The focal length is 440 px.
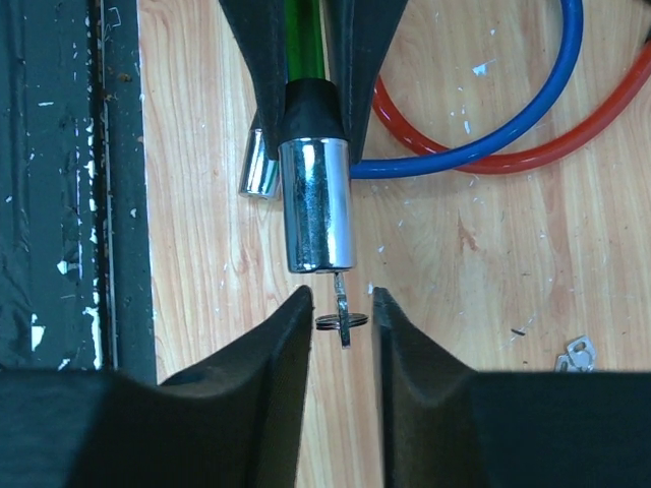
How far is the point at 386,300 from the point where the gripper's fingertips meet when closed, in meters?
0.023

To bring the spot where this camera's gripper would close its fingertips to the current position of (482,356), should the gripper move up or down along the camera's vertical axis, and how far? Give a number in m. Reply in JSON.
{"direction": "down", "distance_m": 0.054}

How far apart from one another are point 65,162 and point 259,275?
142 mm

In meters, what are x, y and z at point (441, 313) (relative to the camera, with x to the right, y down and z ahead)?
(0.076, 0.045, 0.278)

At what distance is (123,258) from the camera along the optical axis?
0.289 metres

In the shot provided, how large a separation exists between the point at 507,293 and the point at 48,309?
28.9 centimetres

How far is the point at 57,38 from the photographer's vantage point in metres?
0.293

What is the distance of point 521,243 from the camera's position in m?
0.279

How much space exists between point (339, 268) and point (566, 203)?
22.4cm

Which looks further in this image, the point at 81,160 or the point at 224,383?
the point at 81,160

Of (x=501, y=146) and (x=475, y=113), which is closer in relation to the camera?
(x=501, y=146)

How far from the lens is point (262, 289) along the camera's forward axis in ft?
0.921

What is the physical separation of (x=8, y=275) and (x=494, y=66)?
0.340 meters

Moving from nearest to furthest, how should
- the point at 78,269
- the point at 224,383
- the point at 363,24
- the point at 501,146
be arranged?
the point at 224,383, the point at 363,24, the point at 501,146, the point at 78,269

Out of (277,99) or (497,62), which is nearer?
(277,99)

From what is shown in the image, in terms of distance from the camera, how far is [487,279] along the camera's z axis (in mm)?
278

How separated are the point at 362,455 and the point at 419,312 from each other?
97 mm

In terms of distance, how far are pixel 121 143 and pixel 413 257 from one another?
20.5 centimetres

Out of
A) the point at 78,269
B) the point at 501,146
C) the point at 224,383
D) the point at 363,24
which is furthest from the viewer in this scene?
the point at 78,269

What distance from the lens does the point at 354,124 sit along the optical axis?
0.429 ft

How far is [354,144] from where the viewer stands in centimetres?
13.8

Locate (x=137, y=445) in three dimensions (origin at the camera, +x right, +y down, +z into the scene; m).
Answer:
(-0.017, 0.018, 0.041)

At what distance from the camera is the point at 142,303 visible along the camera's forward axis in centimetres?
28.6

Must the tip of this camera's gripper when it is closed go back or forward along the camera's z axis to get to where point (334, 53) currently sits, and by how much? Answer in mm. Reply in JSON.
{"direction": "back", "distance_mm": 28}

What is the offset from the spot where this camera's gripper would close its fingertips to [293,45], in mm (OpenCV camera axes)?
(-16, -78, -19)

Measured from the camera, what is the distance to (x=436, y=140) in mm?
285

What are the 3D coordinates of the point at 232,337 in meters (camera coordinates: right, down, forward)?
(-0.057, 0.058, 0.279)
